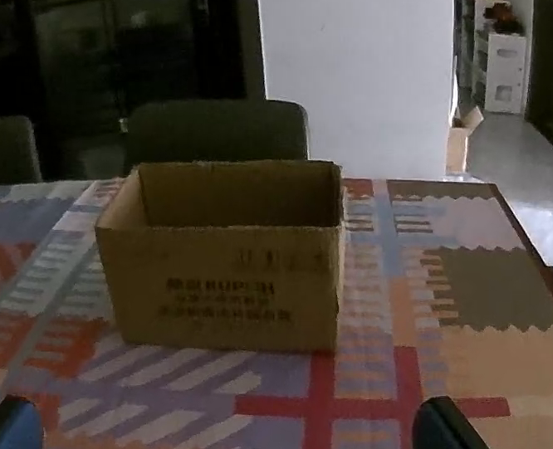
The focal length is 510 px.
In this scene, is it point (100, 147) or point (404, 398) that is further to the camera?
point (100, 147)

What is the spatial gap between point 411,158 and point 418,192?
89.7cm

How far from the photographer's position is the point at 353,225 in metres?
0.752

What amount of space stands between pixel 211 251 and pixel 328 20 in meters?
1.230

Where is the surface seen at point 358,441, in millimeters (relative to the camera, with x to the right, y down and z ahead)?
(75, 189, 420)

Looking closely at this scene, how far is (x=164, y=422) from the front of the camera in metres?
0.446

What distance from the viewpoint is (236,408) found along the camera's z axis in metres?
0.459

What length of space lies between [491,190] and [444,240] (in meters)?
0.210

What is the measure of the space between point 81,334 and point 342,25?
4.153ft

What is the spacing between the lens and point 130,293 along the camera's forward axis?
497mm

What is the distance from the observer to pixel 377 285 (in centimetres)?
61.8

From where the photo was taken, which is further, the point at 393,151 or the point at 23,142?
the point at 393,151

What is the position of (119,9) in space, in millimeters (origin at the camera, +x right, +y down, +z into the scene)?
(-527, -756, 1612)

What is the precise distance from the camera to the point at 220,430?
437mm

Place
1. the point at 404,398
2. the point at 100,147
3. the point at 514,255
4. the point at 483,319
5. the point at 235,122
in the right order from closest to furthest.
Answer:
1. the point at 404,398
2. the point at 483,319
3. the point at 514,255
4. the point at 235,122
5. the point at 100,147

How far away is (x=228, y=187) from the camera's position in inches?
23.12

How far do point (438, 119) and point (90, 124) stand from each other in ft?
4.144

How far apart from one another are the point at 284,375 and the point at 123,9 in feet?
5.019

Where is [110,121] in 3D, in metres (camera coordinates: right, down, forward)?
(-0.622, -0.396, 1.839)

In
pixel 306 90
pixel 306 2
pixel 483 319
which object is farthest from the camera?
pixel 306 90

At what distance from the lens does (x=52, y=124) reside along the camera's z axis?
1.854 m

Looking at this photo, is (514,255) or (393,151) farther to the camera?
(393,151)

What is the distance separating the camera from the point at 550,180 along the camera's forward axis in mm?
2578
